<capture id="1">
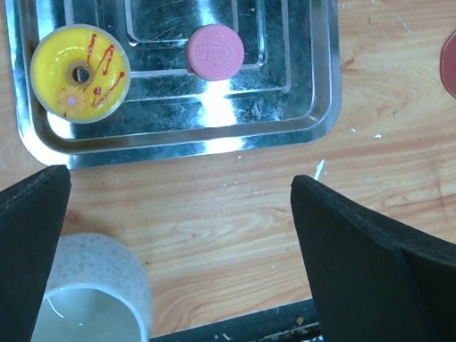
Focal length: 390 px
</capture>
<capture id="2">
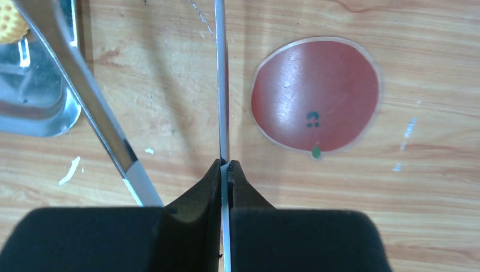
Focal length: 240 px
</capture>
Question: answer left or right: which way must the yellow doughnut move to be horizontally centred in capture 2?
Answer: Right.

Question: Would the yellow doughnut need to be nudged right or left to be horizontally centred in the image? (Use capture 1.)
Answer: Right.

